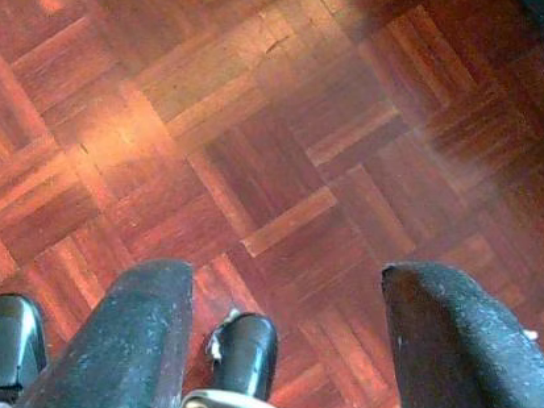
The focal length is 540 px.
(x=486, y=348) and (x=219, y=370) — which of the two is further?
(x=219, y=370)

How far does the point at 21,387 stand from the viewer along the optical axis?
607 millimetres

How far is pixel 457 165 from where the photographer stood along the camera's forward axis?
0.713m

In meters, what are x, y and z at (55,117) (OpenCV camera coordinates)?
(-0.292, -0.115, 0.714)

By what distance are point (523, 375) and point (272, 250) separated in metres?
0.638

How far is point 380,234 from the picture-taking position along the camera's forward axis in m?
0.701

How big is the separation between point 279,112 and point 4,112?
371 mm

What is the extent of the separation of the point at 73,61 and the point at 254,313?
420 millimetres

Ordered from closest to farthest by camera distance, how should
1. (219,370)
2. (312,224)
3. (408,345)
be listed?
1. (408,345)
2. (219,370)
3. (312,224)

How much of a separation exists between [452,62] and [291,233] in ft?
1.039

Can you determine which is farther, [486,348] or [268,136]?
[268,136]

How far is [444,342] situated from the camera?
7.3 centimetres

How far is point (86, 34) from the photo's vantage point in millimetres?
729

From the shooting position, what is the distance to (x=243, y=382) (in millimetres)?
574

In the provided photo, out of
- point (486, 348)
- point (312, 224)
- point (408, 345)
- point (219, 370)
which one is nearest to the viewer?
point (486, 348)

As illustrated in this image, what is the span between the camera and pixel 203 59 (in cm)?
72.7

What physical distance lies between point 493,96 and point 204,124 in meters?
0.389

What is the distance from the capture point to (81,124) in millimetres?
714

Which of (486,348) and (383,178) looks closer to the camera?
(486,348)

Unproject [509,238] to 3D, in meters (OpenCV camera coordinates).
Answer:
(0.315, 0.047, 0.702)

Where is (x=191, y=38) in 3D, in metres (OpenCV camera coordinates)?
(-0.110, -0.223, 0.730)

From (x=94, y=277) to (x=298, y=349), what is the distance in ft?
0.937

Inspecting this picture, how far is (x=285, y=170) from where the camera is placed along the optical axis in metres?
0.710
